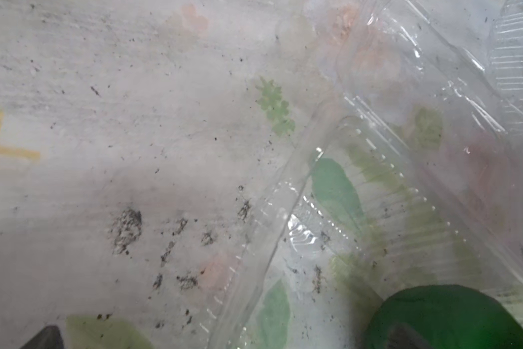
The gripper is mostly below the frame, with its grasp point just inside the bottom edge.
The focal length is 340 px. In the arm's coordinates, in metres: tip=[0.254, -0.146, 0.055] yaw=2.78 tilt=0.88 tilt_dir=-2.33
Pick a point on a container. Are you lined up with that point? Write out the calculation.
Container: at (387, 210)
Where the gripper would land if lowered straight down: (177, 325)
Gap right in the picture ~ 0.135 m
Gap up in the picture ~ 0.054 m
Picture right, in the arm's axes = (cos(yaw), sin(yaw)) = (cos(2.78), sin(2.78)) = (-0.935, 0.354)
Picture up, in the arm's axes = (-sin(yaw), cos(yaw)) = (-0.354, -0.935)
Move = gap right * picture right + gap up * picture up = 0.135 * (-0.935, 0.354) + 0.054 * (-0.354, -0.935) = (-0.145, -0.003) m
Target = tip + move = (0.254, -0.146) + (-0.145, -0.003) = (0.109, -0.149) m
Distance to move = sqrt((-0.145)**2 + (-0.003)**2) = 0.145 m
Lined up (within 0.02 m)? 0.145 >= 0.02, so no
